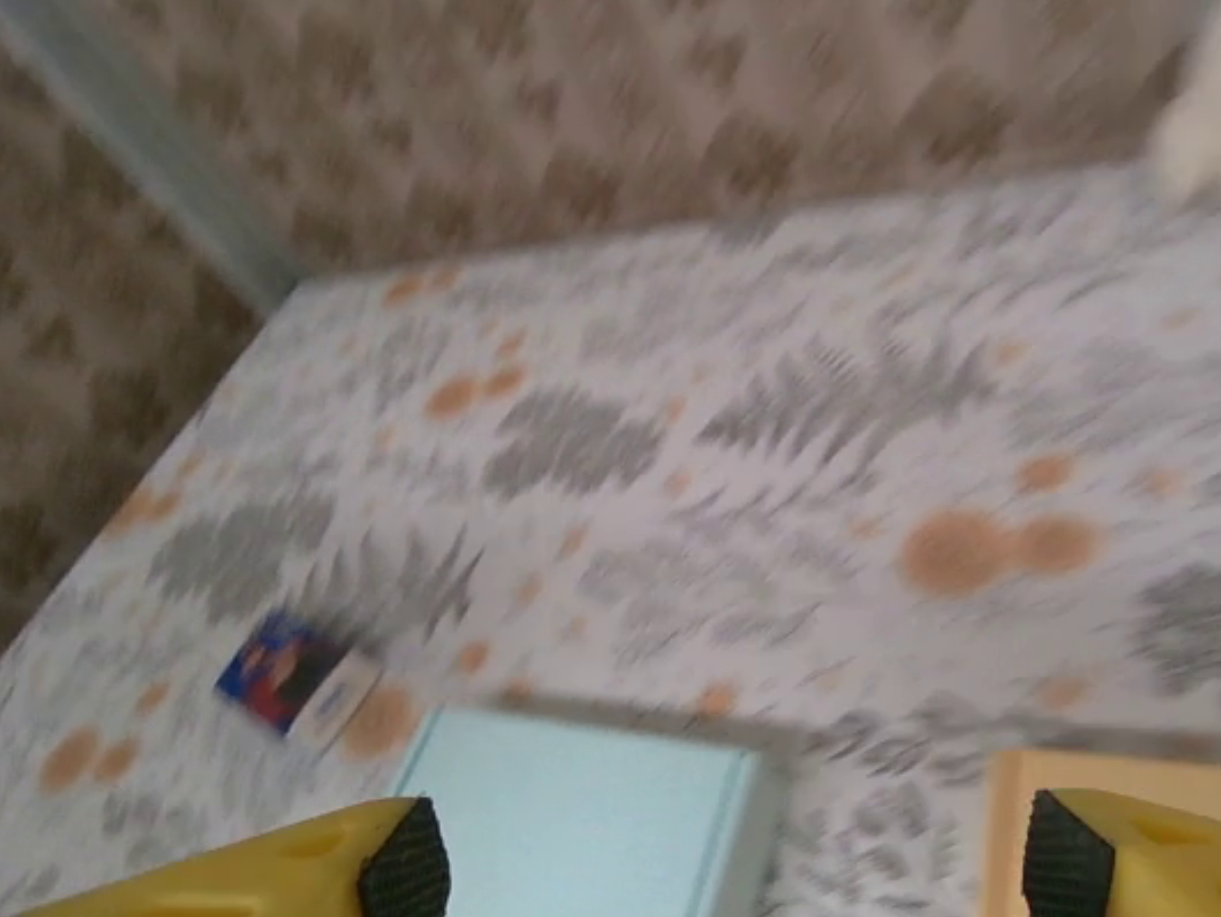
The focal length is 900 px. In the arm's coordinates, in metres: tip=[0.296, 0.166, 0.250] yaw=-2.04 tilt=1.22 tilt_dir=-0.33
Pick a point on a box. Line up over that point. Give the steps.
Box: at (609, 851)
Where the gripper would land: below the image
Error right in the image ≈ -0.117 m
Error up in the image ≈ 0.084 m
Image right, in the arm's axes = (cos(yaw), sin(yaw)) = (cos(-2.04), sin(-2.04)) = (-0.452, -0.892)
Image up, in the arm's axes = (-sin(yaw), cos(yaw)) = (0.892, -0.452)
Move = error right × image right + error up × image up = -0.117 × (-0.452, -0.892) + 0.084 × (0.892, -0.452) = (0.128, 0.066) m
Goal = tip + move = (0.296, 0.166) + (0.128, 0.066) = (0.424, 0.232) m
Length of the move = √(0.128² + 0.066²) = 0.144 m
Already lined up (within 0.02 m)? 0.144 ≥ 0.02, so no
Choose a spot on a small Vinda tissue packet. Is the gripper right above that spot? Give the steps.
Small Vinda tissue packet: at (291, 676)
Where the gripper would land: below the image
Error right in the image ≈ -0.307 m
Error up in the image ≈ 0.203 m
Image right, in the arm's axes = (cos(yaw), sin(yaw)) = (cos(-2.04), sin(-2.04)) = (-0.452, -0.892)
Image up, in the arm's axes = (-sin(yaw), cos(yaw)) = (0.892, -0.452)
Move = error right × image right + error up × image up = -0.307 × (-0.452, -0.892) + 0.203 × (0.892, -0.452) = (0.320, 0.182) m
Goal = tip + move = (0.296, 0.166) + (0.320, 0.182) = (0.616, 0.348) m
Length of the move = √(0.320² + 0.182²) = 0.368 m
Lined up (within 0.02 m)? 0.368 ≥ 0.02, so no
